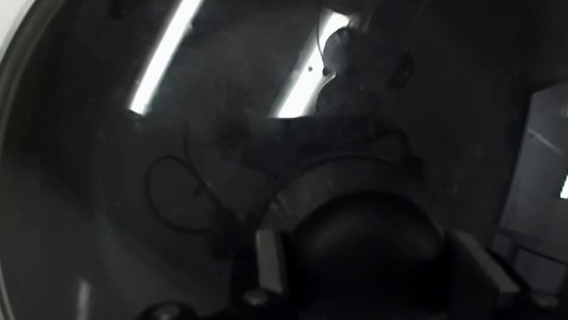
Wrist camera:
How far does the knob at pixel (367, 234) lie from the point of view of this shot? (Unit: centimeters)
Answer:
About 16.2 centimeters
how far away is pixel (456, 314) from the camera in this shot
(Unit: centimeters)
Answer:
About 15.5 centimeters
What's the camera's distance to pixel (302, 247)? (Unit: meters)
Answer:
About 0.163 meters
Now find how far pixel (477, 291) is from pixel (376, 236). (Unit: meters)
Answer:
About 0.031 meters
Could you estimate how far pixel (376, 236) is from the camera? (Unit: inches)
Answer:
About 6.4 inches
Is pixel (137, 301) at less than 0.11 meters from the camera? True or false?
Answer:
False
